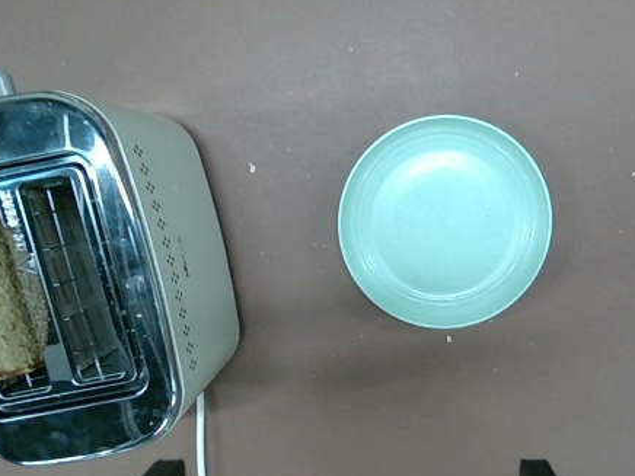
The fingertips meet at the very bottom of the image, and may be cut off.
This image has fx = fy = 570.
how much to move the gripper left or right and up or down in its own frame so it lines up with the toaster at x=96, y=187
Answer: 17.8 centimeters to the left, 9.0 centimeters up
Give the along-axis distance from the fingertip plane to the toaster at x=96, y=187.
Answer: 20.2 centimeters
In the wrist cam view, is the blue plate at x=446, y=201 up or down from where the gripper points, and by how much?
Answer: 8.3 centimeters up
